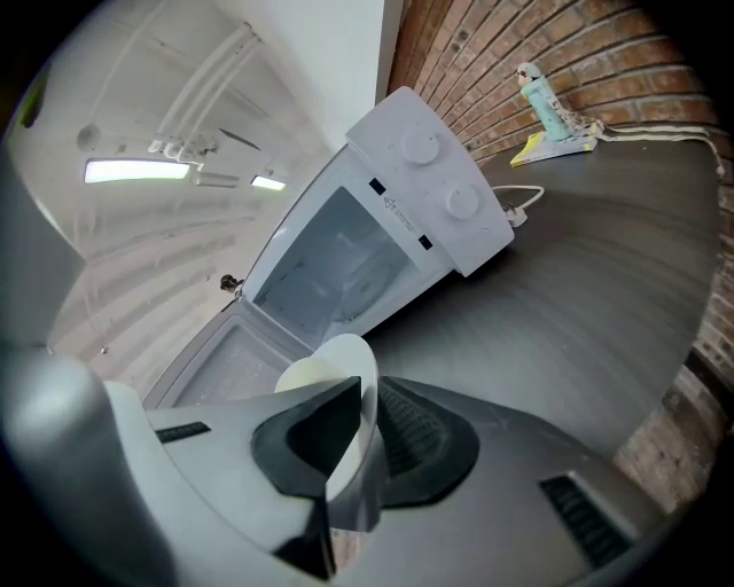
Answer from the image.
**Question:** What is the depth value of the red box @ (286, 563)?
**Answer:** Not found.

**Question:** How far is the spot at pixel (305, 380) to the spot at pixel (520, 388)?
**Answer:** 188 mm.

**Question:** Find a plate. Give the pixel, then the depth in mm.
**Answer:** (350, 354), 135 mm

